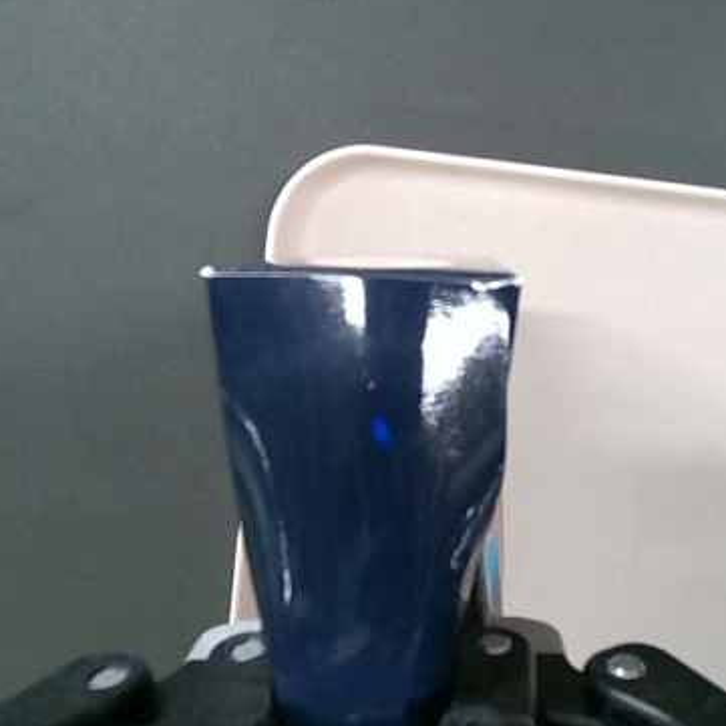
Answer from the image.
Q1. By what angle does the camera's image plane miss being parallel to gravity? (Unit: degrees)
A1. About 80 deg.

